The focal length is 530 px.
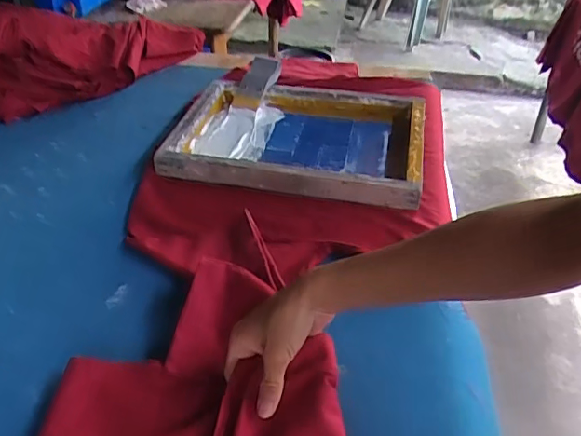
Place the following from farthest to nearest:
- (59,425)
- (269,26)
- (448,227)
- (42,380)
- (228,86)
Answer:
1. (269,26)
2. (228,86)
3. (42,380)
4. (59,425)
5. (448,227)

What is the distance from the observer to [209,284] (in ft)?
1.940

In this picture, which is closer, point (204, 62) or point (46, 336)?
point (46, 336)

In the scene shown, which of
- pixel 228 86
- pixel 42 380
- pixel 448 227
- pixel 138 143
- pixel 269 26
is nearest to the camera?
pixel 448 227

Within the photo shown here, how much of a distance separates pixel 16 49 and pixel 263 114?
0.443 m

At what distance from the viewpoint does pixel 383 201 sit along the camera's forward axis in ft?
2.485

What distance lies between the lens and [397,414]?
522 mm

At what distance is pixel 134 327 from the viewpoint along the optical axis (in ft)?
2.007

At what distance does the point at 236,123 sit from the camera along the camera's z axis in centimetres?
92.6

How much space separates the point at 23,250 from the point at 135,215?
149 millimetres

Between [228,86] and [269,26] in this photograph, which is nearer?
[228,86]

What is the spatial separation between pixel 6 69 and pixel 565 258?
35.89 inches

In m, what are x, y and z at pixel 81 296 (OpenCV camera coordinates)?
(-0.248, 0.093, 0.634)

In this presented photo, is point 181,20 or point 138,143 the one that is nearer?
point 138,143

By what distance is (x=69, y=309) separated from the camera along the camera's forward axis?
62.2 cm

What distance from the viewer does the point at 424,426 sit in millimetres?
517

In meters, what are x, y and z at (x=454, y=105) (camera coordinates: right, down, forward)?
(0.841, -0.574, 2.733)

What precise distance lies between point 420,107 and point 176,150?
1.382ft

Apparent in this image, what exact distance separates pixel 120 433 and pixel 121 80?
28.34 inches

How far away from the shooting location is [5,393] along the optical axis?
53.6 centimetres

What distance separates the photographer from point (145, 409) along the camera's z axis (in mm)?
496

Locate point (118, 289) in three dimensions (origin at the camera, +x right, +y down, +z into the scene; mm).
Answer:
(-206, 85, 640)

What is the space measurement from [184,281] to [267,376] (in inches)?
8.24
